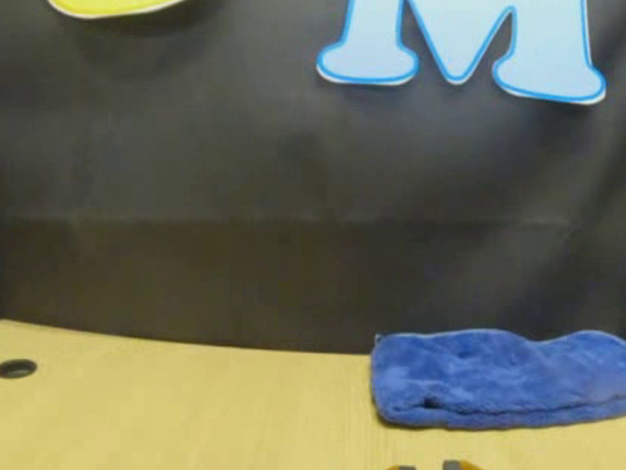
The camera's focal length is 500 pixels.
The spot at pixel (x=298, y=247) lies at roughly 24 inches from the camera.
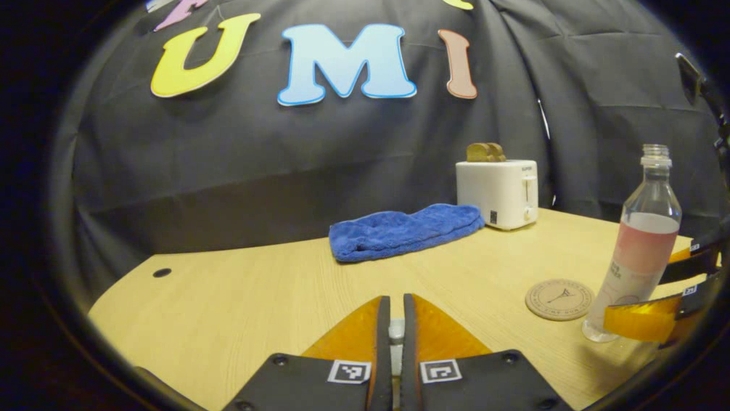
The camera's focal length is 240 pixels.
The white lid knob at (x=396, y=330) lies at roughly 4 inches from the camera.
